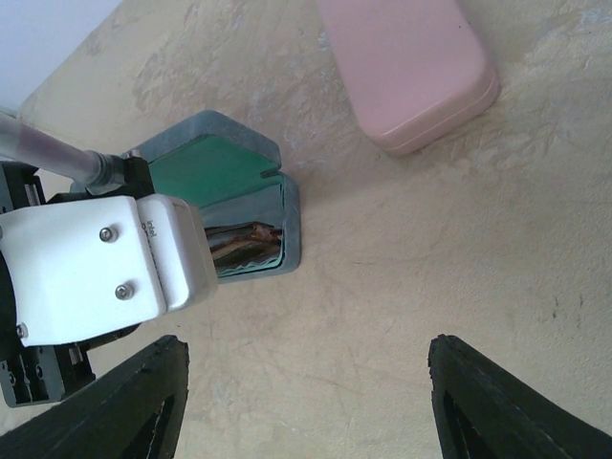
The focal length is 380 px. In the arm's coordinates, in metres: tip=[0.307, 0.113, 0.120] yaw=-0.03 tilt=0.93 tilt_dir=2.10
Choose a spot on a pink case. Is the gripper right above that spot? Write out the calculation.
Pink case: at (419, 76)
Going straight down, the gripper lands at: (440, 350)
Gap right in the picture: about 0.012 m (as if seen from straight overhead; perspective puts the point's pixel left of the landing spot)
Gap up in the picture: about 0.130 m
Picture right, in the arm's axes = (cos(yaw), sin(yaw)) = (cos(-0.03), sin(-0.03)) = (1.000, -0.030)
Picture up, in the arm's axes = (-sin(yaw), cos(yaw)) = (0.030, 1.000)
Move = gap right * picture right + gap up * picture up = 0.012 * (1.000, -0.030) + 0.130 * (0.030, 1.000) = (0.016, 0.130) m
Target = tip + move = (0.307, 0.113) + (0.016, 0.130) = (0.323, 0.243) m
Distance to move = sqrt(0.016^2 + 0.130^2) = 0.131 m
Lined up (within 0.02 m)? 0.131 >= 0.02, so no
